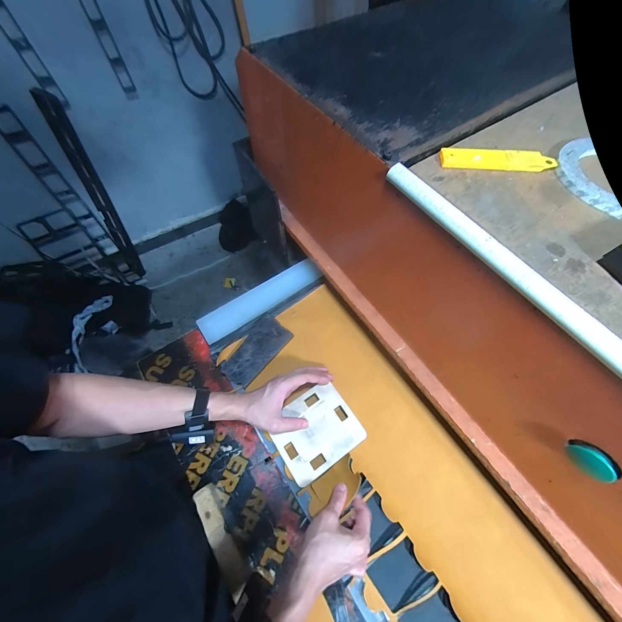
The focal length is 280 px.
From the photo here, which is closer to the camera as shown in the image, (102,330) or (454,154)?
(454,154)

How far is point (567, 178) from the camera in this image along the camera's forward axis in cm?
30.5

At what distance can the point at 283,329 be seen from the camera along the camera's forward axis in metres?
0.60

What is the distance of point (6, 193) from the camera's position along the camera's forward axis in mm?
1200

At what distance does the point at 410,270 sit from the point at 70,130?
147.3 cm

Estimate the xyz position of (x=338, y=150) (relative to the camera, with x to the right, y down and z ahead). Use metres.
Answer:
(0.038, -0.219, 0.381)

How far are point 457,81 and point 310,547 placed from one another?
0.68 metres

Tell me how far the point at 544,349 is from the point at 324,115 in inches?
14.68

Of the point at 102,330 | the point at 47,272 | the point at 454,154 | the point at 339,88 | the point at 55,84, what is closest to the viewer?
the point at 454,154

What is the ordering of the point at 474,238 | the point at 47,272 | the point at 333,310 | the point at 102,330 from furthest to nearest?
the point at 47,272 → the point at 102,330 → the point at 333,310 → the point at 474,238

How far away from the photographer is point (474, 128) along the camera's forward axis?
0.35m

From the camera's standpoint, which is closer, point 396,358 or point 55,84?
point 396,358

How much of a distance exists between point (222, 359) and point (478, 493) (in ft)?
1.71

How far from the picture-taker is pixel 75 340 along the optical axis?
4.471 ft

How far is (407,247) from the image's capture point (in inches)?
15.78

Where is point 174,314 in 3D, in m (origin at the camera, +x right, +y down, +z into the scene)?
(-0.819, 0.019, 1.672)

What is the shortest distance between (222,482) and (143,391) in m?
0.23

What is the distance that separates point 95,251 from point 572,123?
198.3 cm

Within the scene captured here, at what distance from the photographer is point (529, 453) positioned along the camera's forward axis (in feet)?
1.20

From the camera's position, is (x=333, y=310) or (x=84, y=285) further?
(x=84, y=285)

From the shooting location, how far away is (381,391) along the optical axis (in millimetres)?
560

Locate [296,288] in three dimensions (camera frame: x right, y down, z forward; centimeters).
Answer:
(-3.4, -5.4, 67.3)

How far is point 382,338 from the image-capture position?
1.699ft
